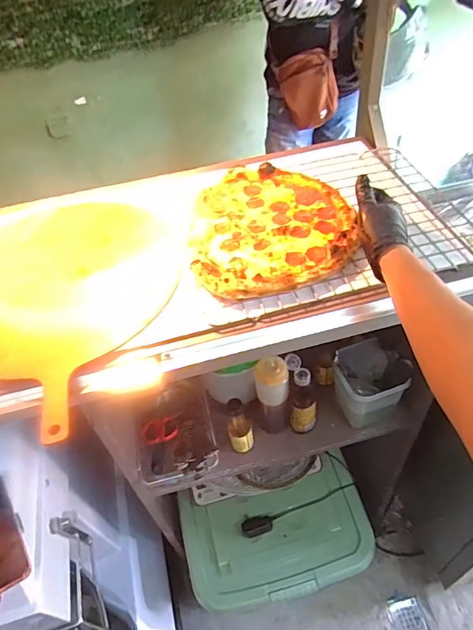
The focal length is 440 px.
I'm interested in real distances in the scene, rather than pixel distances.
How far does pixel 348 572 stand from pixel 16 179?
1.963 meters

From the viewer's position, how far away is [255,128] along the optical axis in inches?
77.98

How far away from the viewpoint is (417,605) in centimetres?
127.8

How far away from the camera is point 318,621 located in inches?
49.98

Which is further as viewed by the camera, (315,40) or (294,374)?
(315,40)

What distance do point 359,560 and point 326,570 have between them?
0.080 m

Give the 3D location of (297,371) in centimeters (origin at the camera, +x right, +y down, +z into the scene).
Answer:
(11.7, 10.7, 84.3)

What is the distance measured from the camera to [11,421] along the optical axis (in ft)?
2.460

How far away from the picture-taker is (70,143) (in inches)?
75.33

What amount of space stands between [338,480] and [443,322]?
2.661 feet

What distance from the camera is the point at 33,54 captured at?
1644 millimetres

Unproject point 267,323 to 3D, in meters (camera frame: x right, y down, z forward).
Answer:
(0.044, 0.013, 0.622)

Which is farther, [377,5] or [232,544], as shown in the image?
[232,544]

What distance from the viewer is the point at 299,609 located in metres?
1.291

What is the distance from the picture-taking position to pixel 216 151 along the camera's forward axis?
6.727 feet

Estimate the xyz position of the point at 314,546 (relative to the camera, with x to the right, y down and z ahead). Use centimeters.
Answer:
(18.7, 55.3, 105.4)

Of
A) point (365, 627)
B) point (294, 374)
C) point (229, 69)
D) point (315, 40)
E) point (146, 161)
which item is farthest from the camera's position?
point (146, 161)

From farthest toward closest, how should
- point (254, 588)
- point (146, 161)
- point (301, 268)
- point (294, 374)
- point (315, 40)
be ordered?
1. point (146, 161)
2. point (315, 40)
3. point (254, 588)
4. point (294, 374)
5. point (301, 268)

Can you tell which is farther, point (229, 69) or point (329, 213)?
point (229, 69)

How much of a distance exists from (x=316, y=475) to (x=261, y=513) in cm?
17.3

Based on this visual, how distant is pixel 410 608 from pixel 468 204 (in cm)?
115.0

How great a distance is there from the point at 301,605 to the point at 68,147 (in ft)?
6.362

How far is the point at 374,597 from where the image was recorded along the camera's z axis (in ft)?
4.237
